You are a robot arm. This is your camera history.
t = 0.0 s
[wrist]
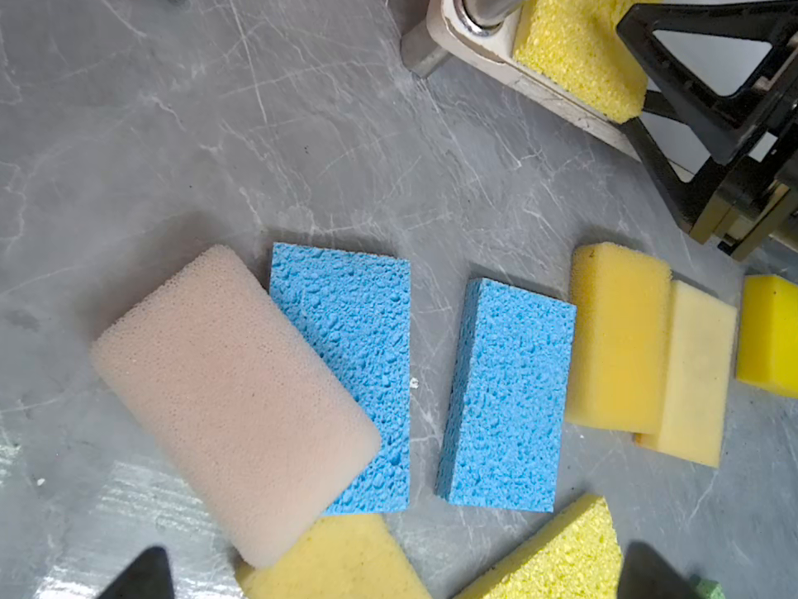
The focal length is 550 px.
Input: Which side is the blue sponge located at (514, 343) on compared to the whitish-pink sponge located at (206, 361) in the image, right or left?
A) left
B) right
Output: B) right
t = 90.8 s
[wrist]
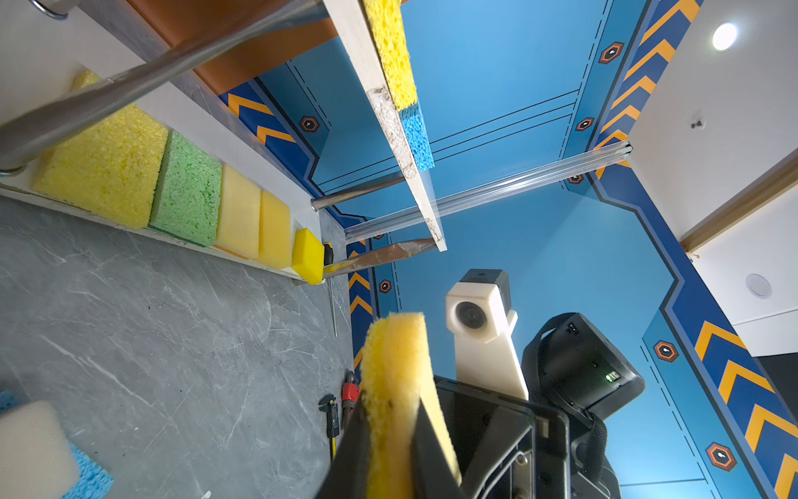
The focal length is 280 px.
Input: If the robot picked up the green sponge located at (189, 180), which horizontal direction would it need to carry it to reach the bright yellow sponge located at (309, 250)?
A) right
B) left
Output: A) right
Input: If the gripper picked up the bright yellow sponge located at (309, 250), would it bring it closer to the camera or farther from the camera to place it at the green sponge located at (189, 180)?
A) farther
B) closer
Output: B) closer
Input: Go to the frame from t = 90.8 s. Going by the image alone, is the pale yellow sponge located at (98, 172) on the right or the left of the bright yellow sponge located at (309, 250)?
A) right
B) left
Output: B) left
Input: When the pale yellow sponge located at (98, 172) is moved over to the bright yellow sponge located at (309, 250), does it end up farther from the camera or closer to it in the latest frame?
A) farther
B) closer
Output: A) farther
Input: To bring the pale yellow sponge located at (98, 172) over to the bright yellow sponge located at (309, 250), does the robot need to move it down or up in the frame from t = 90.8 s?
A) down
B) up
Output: A) down
